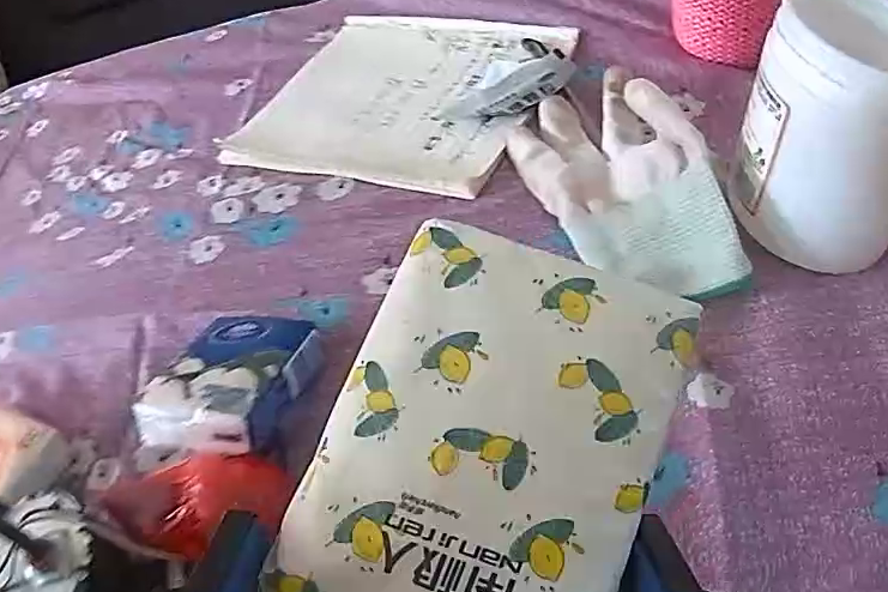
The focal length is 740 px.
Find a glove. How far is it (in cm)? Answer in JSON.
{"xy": [642, 192], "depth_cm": 31.2}
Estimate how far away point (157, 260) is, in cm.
40.4
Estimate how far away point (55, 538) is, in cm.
22.7
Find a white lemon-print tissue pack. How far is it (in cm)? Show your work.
Position in the image: (499, 444)
Edges: (328, 416), (641, 522)
Size in pixels = sqrt((641 - 328)**2 + (522 - 416)**2) = 330 px
Real size ~ 5.3 cm
Distance = focal length * real size / size in pixels = 740 * 5.3 / 330 = 11.9 cm
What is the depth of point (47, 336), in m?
0.37
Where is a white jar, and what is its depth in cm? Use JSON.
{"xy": [846, 132], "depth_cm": 23.8}
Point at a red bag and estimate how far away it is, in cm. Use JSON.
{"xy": [199, 503], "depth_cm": 23.6}
